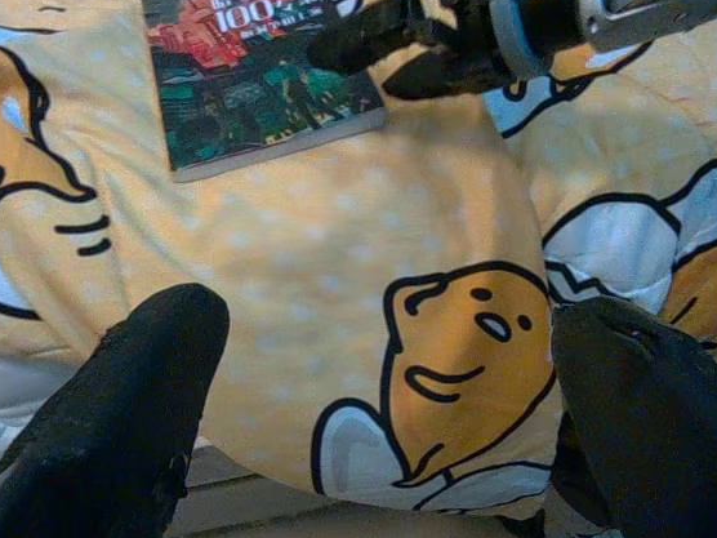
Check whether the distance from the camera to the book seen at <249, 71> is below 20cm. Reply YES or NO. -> NO
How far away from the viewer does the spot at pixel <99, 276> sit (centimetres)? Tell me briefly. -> The estimated depth of the spot at pixel <99, 276> from the camera is 27.4cm.
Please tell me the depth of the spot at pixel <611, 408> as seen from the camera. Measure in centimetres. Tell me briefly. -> The spot at pixel <611, 408> appears at a camera distance of 8.1cm.
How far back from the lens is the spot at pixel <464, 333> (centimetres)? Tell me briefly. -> Measured from the camera, the spot at pixel <464, 333> is 31.8cm away.
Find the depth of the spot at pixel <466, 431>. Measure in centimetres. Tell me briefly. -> In this image, the depth of the spot at pixel <466, 431> is roughly 34.3cm.
